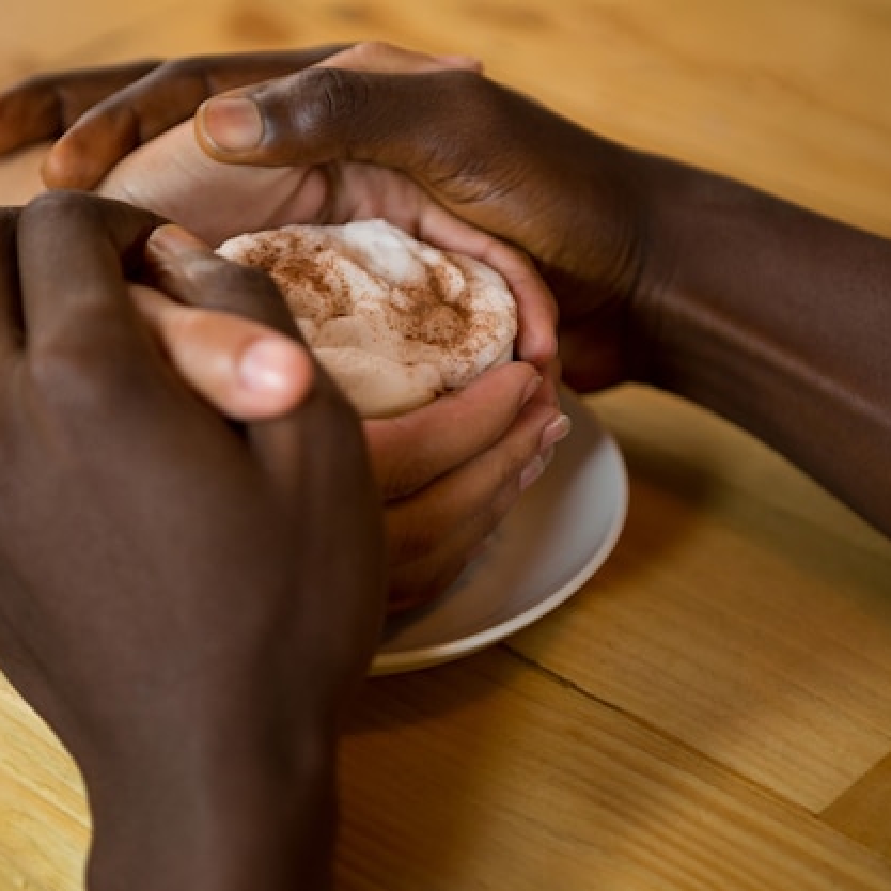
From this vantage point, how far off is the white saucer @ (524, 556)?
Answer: 67.4 cm from the camera.
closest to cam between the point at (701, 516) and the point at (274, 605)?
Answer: The point at (274, 605) is in front.
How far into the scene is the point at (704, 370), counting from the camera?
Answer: That's 75.7 cm.
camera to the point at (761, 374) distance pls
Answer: That's 74.3 cm.
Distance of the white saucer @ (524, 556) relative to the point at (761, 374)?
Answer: Around 11.6 cm.
